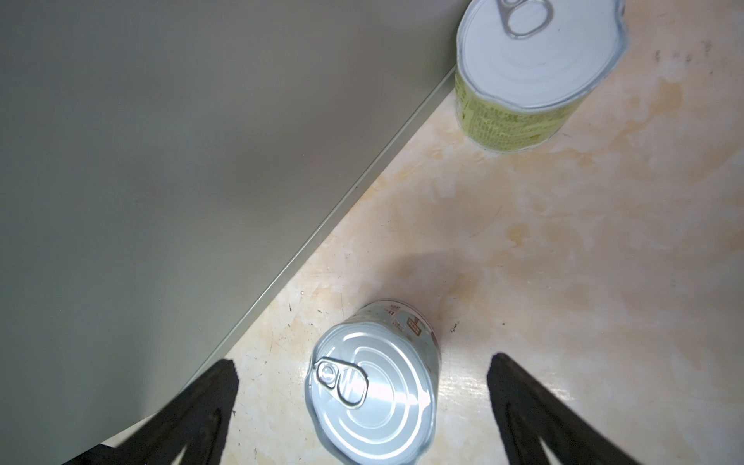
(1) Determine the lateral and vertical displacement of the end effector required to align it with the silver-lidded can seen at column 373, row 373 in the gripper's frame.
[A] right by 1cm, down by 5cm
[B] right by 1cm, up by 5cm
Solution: A
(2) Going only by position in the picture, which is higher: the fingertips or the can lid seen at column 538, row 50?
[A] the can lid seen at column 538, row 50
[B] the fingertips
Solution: A
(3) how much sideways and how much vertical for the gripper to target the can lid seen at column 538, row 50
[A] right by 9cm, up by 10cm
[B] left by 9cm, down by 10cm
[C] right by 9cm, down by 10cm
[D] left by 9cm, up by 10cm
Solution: A
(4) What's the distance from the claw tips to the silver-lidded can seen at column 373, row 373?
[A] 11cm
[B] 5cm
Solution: B
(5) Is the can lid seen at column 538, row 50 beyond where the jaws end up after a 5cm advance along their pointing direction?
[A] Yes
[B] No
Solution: A
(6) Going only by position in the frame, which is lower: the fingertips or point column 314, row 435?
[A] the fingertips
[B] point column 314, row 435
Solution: B
